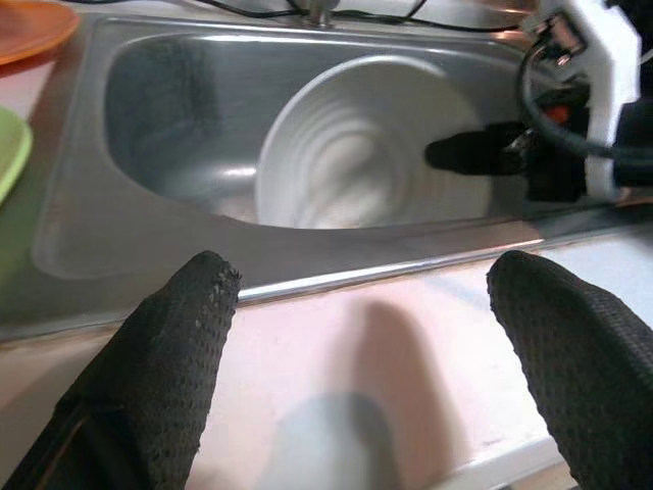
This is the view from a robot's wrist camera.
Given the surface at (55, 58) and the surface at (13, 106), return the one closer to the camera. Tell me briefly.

Closer: the surface at (13, 106)

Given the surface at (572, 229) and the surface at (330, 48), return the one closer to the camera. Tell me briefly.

Closer: the surface at (572, 229)

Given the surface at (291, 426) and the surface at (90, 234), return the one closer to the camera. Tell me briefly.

Closer: the surface at (291, 426)

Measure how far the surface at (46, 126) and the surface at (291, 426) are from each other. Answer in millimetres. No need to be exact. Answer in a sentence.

That's roughly 201 millimeters.

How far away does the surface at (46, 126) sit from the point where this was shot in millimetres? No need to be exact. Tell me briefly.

Roughly 206 millimeters from the viewpoint.

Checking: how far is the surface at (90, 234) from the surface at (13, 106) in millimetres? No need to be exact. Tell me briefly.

About 146 millimeters, straight-line.

